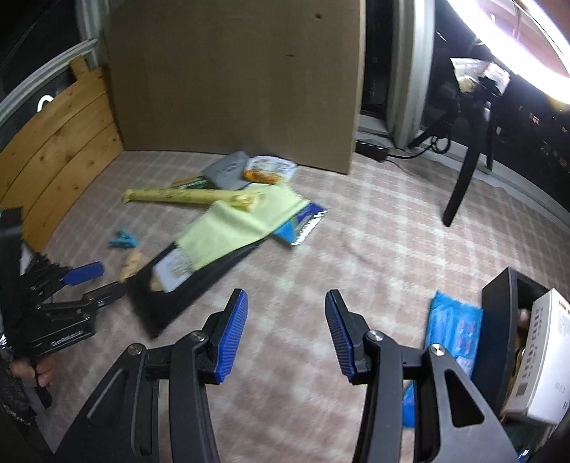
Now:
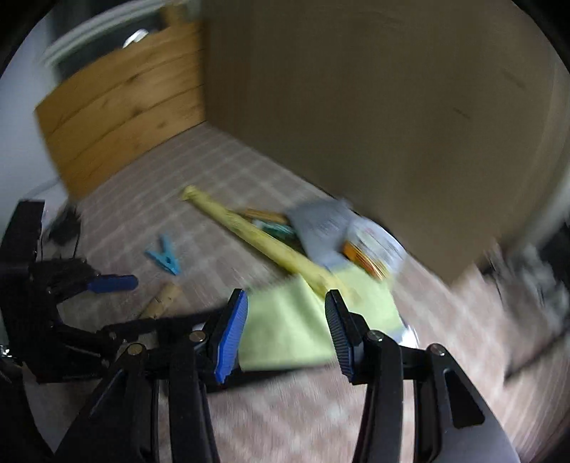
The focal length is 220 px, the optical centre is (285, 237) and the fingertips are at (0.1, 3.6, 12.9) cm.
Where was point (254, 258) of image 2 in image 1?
[186, 209]
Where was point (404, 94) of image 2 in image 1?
[253, 62]
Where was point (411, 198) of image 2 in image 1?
[282, 125]
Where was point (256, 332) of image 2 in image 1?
[197, 243]
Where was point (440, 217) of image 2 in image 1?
[307, 127]
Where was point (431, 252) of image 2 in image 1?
[315, 155]
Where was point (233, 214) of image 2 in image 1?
[164, 190]
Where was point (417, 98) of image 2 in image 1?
[262, 61]
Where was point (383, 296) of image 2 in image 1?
[284, 191]
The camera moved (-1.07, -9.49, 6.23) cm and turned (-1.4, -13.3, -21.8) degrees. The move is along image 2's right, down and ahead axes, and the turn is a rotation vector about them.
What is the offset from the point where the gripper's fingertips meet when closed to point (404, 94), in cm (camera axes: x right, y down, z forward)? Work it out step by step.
In image 1: (253, 62)
Lens distortion: too large to triangulate
Depth by eye ≈ 13.8 cm
Right of the camera ≈ 10.2 cm
Down from the camera ≈ -12.3 cm
From the fingertips = (right, down, depth) − fingertips = (10.2, -12.3, 13.8) − (0.1, 3.6, 12.9) = (10.1, -15.9, 0.9) cm
Between the fingers? no
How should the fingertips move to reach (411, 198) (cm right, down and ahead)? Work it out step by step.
In image 1: (282, 125)
Lens distortion: too large to triangulate
Depth by eye ≈ 18.1 cm
Right of the camera ≈ 11.9 cm
Down from the camera ≈ -3.7 cm
From the fingertips = (right, down, depth) − fingertips = (11.9, -3.7, 18.1) − (0.1, 3.6, 12.9) = (11.8, -7.3, 5.2) cm
Between the fingers? no
